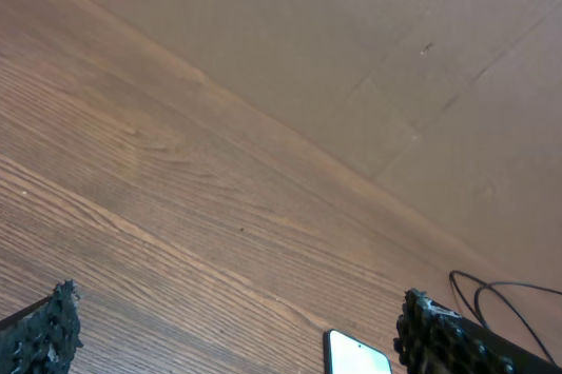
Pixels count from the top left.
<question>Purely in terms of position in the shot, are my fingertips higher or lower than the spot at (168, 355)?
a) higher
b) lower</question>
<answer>a) higher</answer>
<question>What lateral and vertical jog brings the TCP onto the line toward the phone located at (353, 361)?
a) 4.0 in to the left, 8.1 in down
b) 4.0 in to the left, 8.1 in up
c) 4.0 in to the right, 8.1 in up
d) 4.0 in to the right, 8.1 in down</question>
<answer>d) 4.0 in to the right, 8.1 in down</answer>
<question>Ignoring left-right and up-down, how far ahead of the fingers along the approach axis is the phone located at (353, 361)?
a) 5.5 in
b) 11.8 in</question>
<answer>a) 5.5 in</answer>
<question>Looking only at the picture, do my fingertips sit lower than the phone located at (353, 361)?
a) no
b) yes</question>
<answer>a) no</answer>
